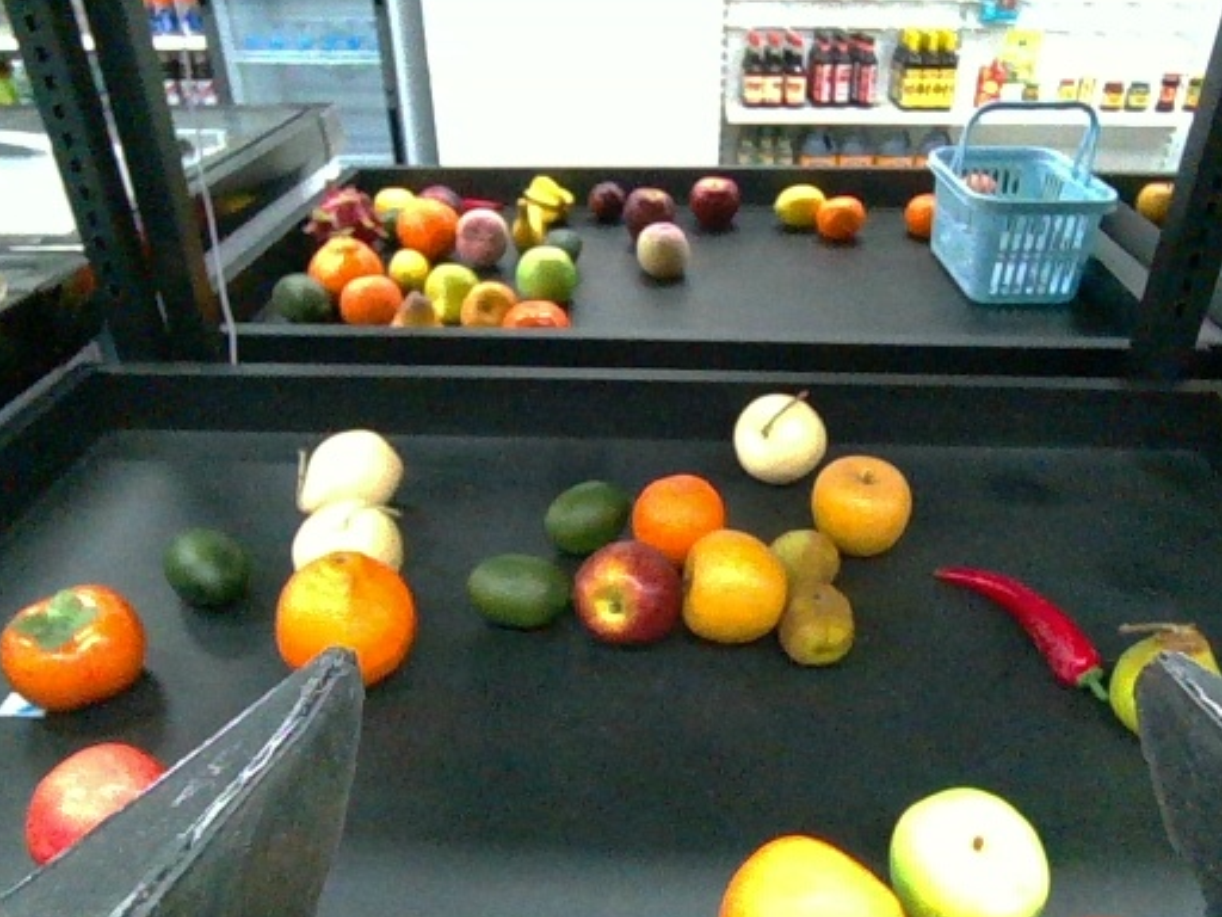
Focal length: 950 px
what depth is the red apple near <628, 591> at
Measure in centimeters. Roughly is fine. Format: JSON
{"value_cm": 69}
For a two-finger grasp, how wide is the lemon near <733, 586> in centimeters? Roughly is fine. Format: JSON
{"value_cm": 8}
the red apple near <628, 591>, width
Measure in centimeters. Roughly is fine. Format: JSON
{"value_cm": 8}
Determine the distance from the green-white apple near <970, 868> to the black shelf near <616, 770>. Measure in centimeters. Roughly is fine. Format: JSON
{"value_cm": 23}
